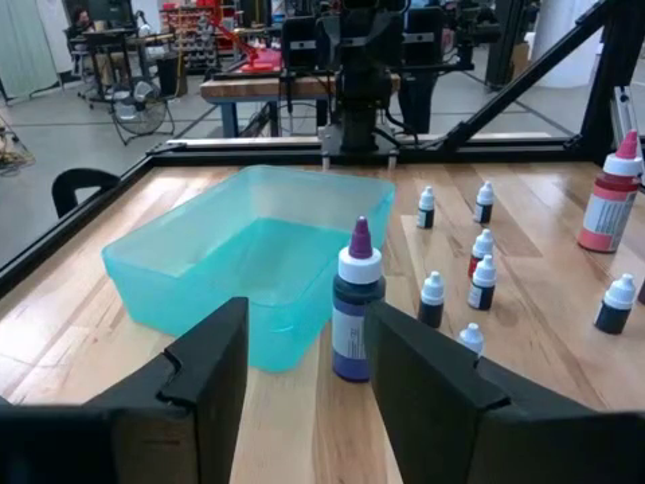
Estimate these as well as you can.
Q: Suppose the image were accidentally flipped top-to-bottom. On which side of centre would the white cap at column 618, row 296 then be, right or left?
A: right
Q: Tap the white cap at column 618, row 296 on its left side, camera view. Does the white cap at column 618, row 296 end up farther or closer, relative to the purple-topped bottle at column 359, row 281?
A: farther
